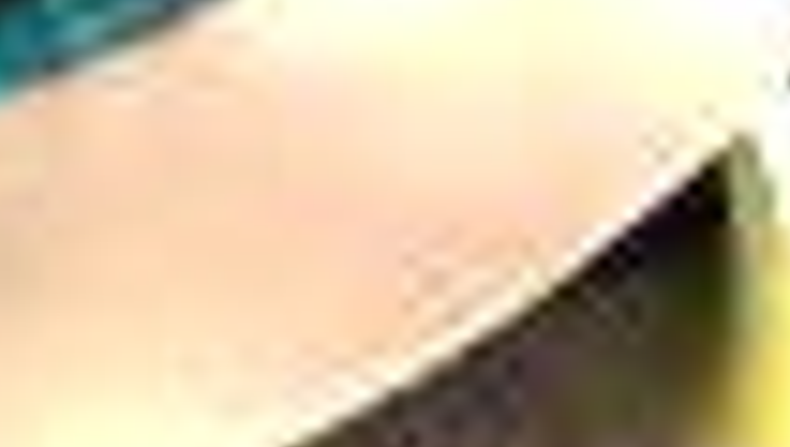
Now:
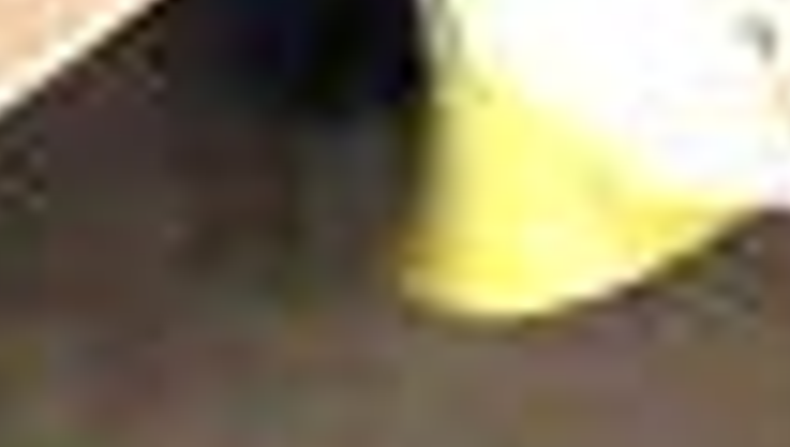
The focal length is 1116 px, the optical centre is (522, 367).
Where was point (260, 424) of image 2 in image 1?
out of view
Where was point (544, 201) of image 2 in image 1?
out of view
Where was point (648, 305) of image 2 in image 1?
out of view
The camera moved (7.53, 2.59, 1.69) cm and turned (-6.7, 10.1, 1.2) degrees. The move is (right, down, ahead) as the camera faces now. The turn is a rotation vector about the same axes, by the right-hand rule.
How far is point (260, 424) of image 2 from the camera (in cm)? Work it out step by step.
In image 1: out of view, so can't triangulate
Depth ≈ 121.8 cm
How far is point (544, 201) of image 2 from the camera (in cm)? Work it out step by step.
In image 1: out of view, so can't triangulate
Depth ≈ 74.5 cm
